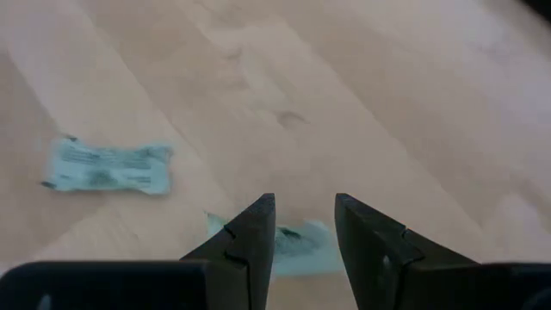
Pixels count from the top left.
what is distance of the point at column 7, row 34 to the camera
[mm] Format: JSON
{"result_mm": 158}
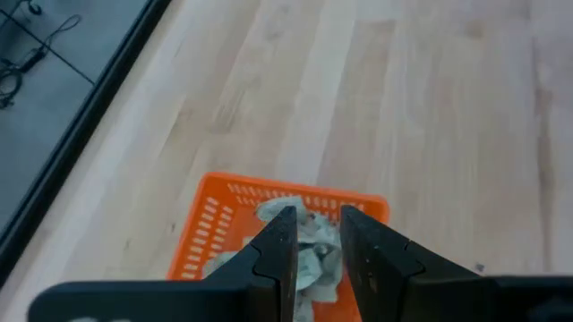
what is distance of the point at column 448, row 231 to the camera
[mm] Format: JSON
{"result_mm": 240}
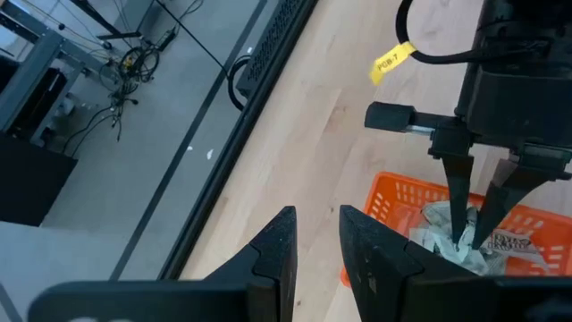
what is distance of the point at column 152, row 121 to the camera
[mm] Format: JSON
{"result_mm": 2014}
